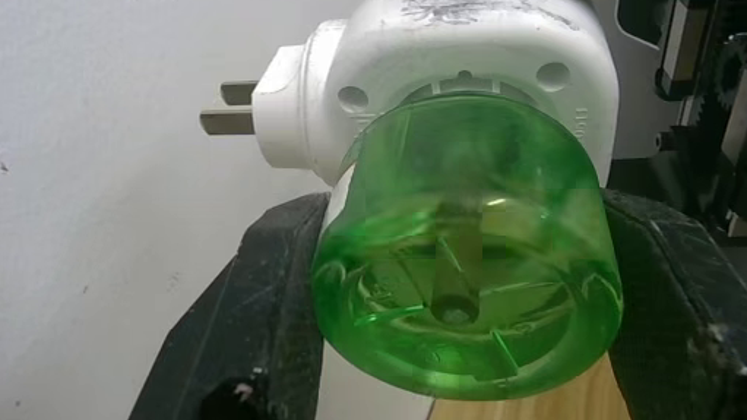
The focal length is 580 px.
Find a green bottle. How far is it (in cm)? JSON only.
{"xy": [465, 281], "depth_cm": 7.2}
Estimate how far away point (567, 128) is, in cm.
9.3
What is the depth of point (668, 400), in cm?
6.7
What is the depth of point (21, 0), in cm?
18.3
